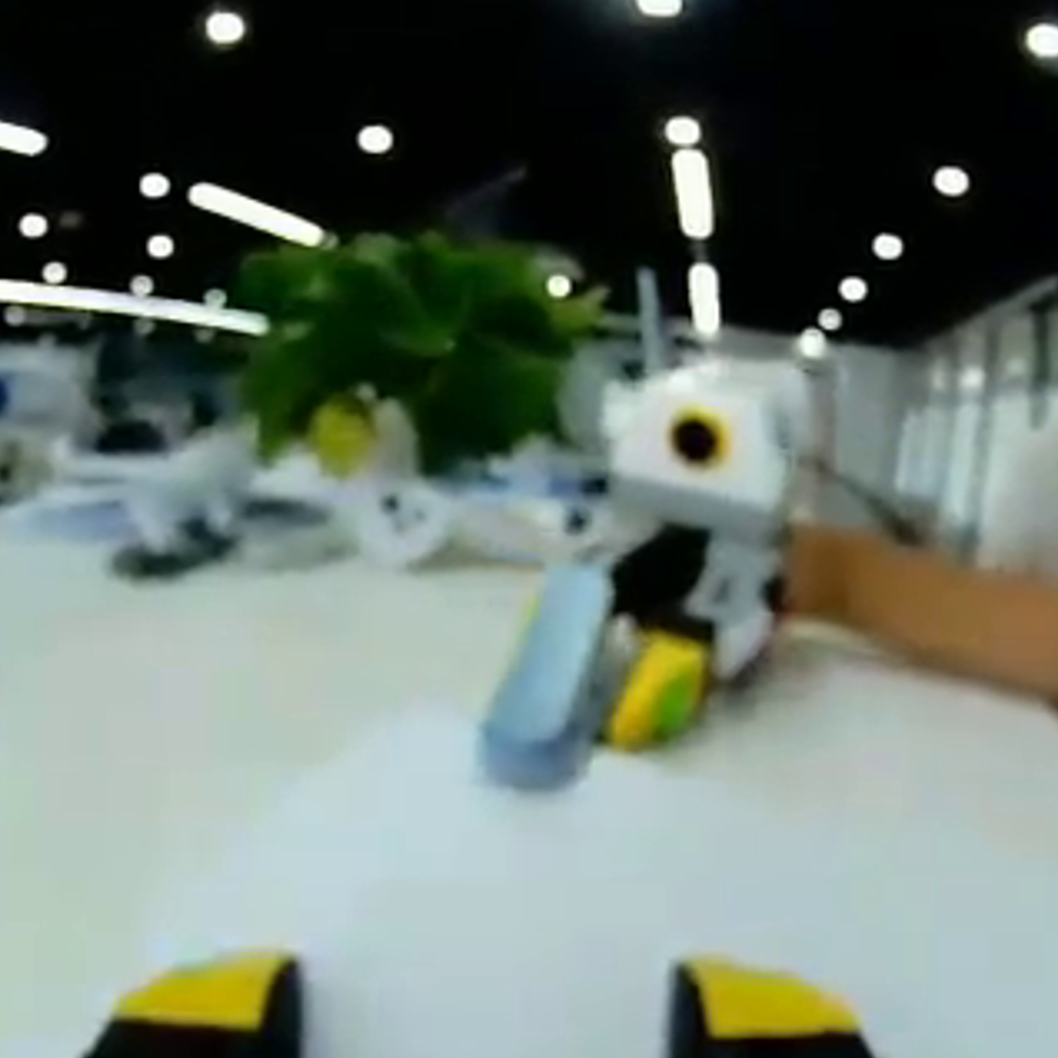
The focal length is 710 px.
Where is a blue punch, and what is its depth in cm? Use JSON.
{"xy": [537, 726], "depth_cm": 18.9}
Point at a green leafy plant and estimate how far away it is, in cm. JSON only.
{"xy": [434, 327], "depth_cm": 45.6}
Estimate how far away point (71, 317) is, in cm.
455.1
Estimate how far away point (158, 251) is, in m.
4.547
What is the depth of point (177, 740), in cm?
21.1
